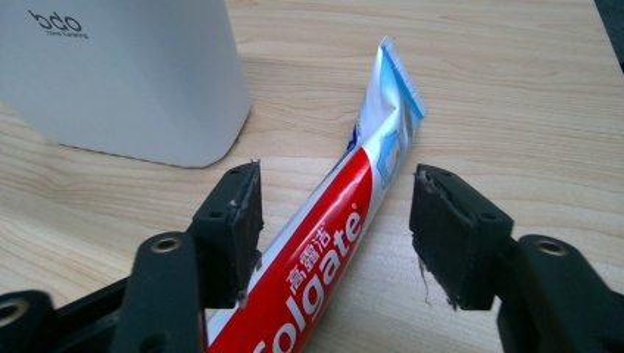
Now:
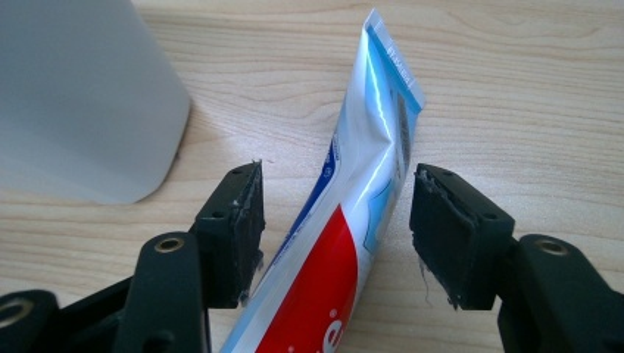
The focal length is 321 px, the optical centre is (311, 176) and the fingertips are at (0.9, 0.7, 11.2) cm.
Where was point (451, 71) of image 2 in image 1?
[446, 94]
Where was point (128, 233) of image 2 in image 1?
[195, 189]
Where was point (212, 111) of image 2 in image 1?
[265, 114]
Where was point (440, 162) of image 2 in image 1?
[437, 154]
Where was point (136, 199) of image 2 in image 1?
[204, 164]
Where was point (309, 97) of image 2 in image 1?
[338, 108]
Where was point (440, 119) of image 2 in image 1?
[438, 124]
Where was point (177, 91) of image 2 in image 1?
[243, 93]
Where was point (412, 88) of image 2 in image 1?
[415, 98]
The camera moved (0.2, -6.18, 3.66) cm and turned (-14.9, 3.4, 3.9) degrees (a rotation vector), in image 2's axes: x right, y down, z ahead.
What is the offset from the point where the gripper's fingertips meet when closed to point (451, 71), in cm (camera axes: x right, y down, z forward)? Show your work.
In image 1: (446, 94)
Lens distortion: small
Without the rotation = (446, 94) rotated by (14.9, -3.4, -3.9) degrees = (428, -10)
Parallax in y = -10 − 71 = -81 px
Pixels from centre = -10 − 176 = -186 px
Depth = (focal length × move down − pixels from centre × move ahead) / parallax = (321 × (-6.18) − (-186) × 3.66) / (-81) = (-1983.78 − (-680.76)) / (-81) = -1303.02 / (-81) = 16.1 cm
Right of the camera = (x − centre x) × depth / focal length = (451 − 311) × 16.1 / 321 = 7.0 cm
Down from the camera = (y − centre y) × depth / focal length = (71 − 176) × 16.1 / 321 = -5.3 cm
From the fingertips = (right, down, depth) − fingertips = (7.0, -5.3, 16.1) − (0.9, 0.7, 11.2) = (6.1, -6.0, 4.9) cm
Would the fingertips close on that exact spot? no
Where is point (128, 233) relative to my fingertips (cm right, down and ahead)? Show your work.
In image 1: (195, 189)
Lens distortion: small
Without the rotation = (195, 189) rotated by (14.9, -3.4, -3.9) degrees = (169, 113)
Parallax in y = 113 − 233 = -120 px
Pixels from centre = 113 − 176 = -63 px
Depth = (focal length × move down − pixels from centre × move ahead) / parallax = (321 × (-6.18) − (-63) × 3.66) / (-120) = (-1983.78 − (-230.58)) / (-120) = -1753.2 / (-120) = 14.6 cm
Right of the camera = (x − centre x) × depth / focal length = (128 − 311) × 14.6 / 321 = -8.3 cm
Down from the camera = (y − centre y) × depth / focal length = (233 − 176) × 14.6 / 321 = 2.6 cm
From the fingertips = (right, down, depth) − fingertips = (-8.3, 2.6, 14.6) − (0.9, 0.7, 11.2) = (-9.2, 1.9, 3.4) cm
Would the fingertips close on that exact spot? no
